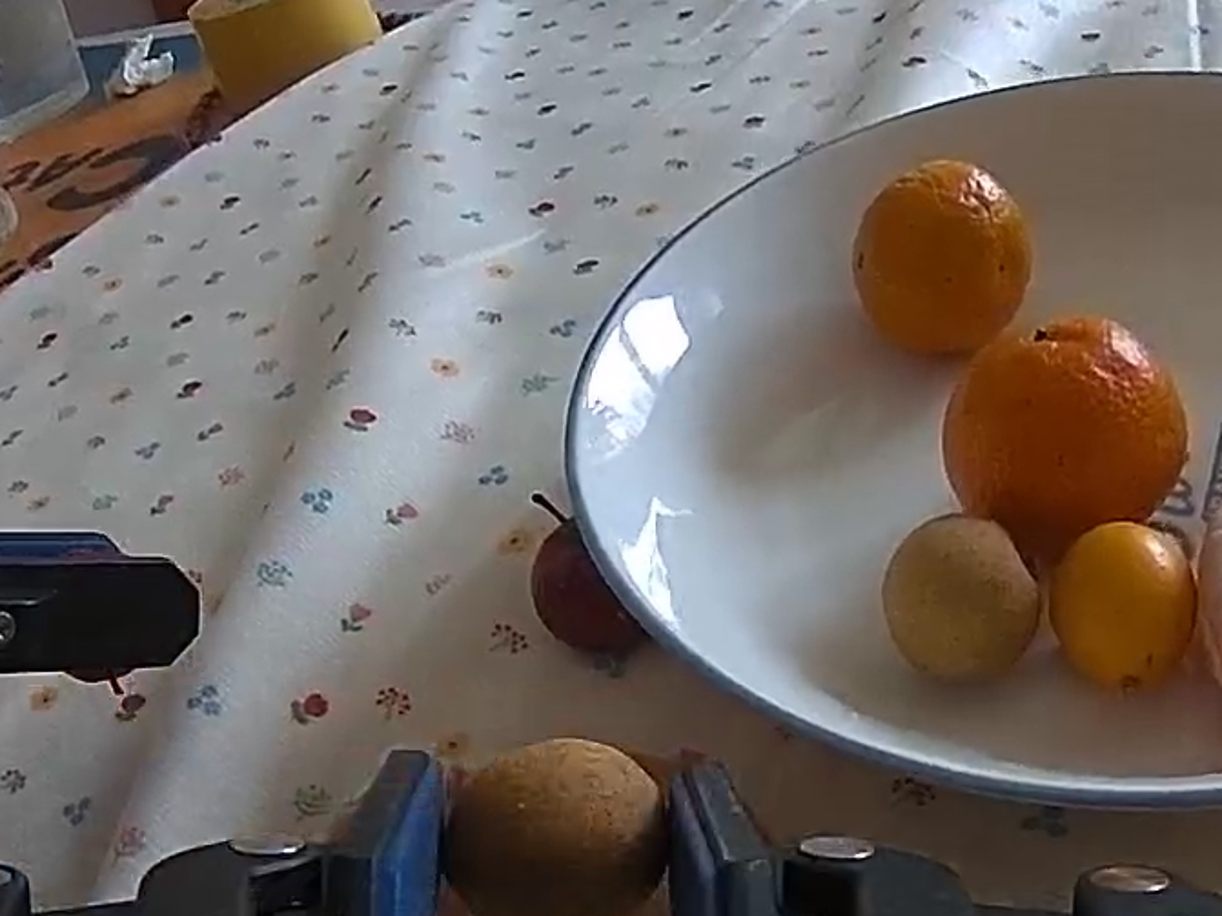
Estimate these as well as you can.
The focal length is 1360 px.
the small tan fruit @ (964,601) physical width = 24 millimeters
